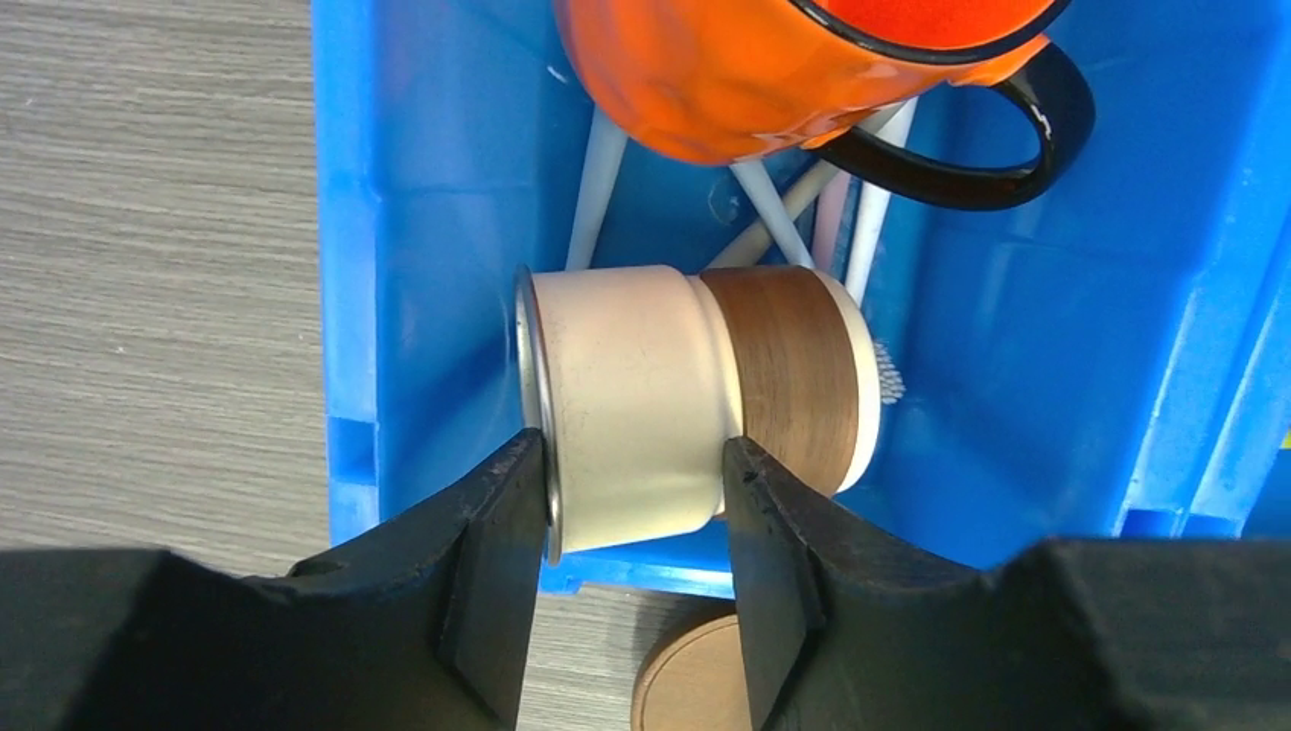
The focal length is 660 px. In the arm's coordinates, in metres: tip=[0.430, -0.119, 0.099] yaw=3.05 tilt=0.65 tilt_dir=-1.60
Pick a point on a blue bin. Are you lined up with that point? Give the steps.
Blue bin: pixel (1078, 312)
Going straight down, the gripper lands at: (634, 448)
Gap right in the picture ≈ 0.091 m
Gap up in the picture ≈ 0.032 m
Picture right, in the arm's axes = (cos(yaw), sin(yaw)) = (cos(3.05), sin(3.05)) = (-0.996, 0.091)
Picture up, in the arm's axes = (-sin(yaw), cos(yaw)) = (-0.091, -0.996)
Move = gap right × picture right + gap up × picture up = 0.091 × (-0.996, 0.091) + 0.032 × (-0.091, -0.996) = (-0.094, -0.024) m
New position = tip + move = (0.430, -0.119) + (-0.094, -0.024) = (0.336, -0.143) m
Length of the move = √((-0.094)² + (-0.024)²) = 0.097 m
Lined up (within 0.02 m)? 0.097 ≥ 0.02, so no
